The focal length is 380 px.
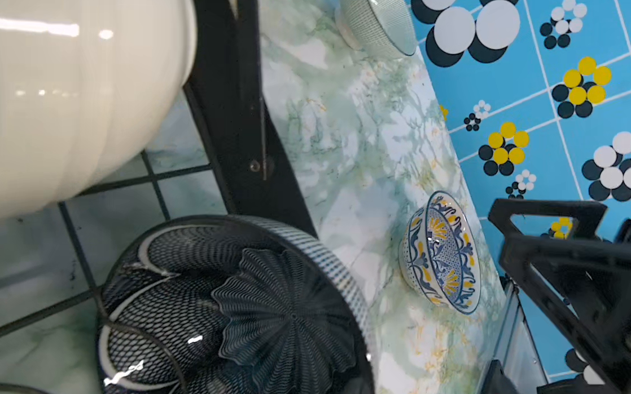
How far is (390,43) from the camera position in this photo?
38.9cm

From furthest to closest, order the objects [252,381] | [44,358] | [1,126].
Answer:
[252,381]
[44,358]
[1,126]

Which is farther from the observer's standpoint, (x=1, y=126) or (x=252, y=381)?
(x=252, y=381)

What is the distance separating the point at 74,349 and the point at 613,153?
2.192ft

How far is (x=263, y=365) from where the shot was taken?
7.94 inches

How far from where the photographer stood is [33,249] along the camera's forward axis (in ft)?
0.61

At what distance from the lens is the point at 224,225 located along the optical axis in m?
0.16

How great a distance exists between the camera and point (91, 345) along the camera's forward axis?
0.19m

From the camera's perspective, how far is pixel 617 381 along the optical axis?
13.9 cm

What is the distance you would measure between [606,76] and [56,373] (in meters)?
0.68

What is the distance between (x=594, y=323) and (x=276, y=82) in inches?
11.07

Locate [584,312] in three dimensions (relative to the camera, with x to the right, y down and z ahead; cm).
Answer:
(12.4, 5.1, 15.2)

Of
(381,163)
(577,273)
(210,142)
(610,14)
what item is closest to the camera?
(577,273)

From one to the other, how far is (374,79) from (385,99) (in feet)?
0.09

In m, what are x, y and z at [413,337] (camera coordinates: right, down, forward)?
(0.101, 0.133, 0.375)

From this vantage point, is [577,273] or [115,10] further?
[577,273]

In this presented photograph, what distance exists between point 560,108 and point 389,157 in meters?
0.35

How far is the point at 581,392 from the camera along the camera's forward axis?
13.01 inches

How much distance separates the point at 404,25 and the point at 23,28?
0.43 metres

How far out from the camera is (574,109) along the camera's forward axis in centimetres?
53.8

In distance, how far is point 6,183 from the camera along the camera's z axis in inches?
4.42

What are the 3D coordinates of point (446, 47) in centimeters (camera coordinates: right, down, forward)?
(24.0, -26.1, 65.6)
